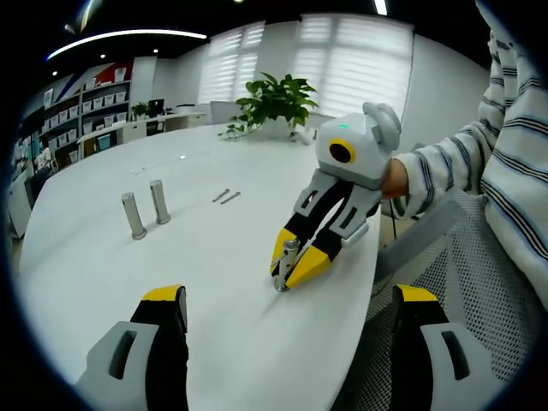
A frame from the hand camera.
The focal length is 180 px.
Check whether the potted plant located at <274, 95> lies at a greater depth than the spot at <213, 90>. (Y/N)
N

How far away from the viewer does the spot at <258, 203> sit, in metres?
approx. 0.326 metres

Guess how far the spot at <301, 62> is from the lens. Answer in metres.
approx. 2.007 metres

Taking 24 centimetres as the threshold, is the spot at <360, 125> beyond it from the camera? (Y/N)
N

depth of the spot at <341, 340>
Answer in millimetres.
approx. 137 millimetres

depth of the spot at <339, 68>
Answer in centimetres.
approx. 181.0 centimetres

